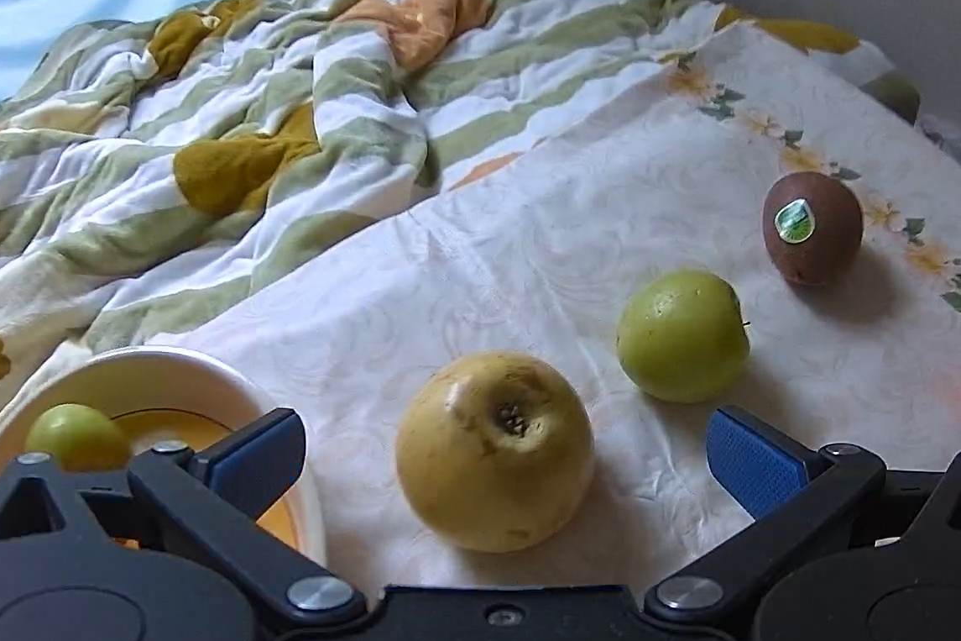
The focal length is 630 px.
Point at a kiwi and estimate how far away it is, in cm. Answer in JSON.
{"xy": [811, 228], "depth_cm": 26.0}
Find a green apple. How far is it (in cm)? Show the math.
Position in the image: (683, 335)
Edges: (616, 354), (744, 323)
Size in the image = √((744 − 616)² + (354 − 323)²) = 132 px
True size ≈ 5.1 cm
Depth = focal length × true size ÷ size in the image = 630 × 5.1 ÷ 132 = 24.3 cm
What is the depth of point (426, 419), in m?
0.194
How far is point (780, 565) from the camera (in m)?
0.065
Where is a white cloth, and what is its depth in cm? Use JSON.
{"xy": [504, 255], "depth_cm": 30.5}
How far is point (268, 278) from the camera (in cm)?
48.9
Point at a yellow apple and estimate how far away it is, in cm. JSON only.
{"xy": [493, 450], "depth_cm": 18.4}
